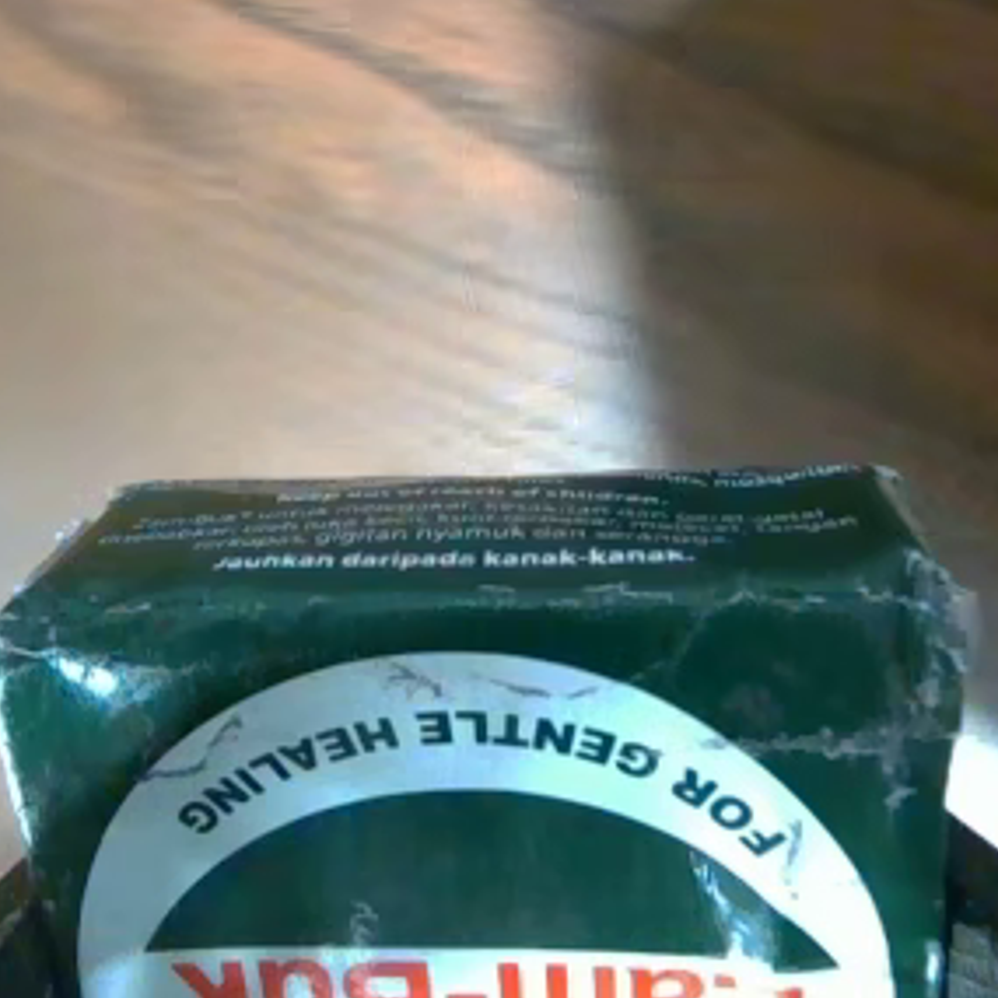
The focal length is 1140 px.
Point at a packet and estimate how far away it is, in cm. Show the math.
Location: (481, 744)
Edge pixels: (15, 794), (943, 794)
Apparent size = 943 − 15 = 928 px
True size ≈ 5.8 cm
Distance from the camera = focal length × true size / apparent size = 1140 × 5.8 / 928 = 7.1 cm
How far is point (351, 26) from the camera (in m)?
0.121
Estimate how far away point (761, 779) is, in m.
0.069
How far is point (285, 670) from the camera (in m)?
0.070
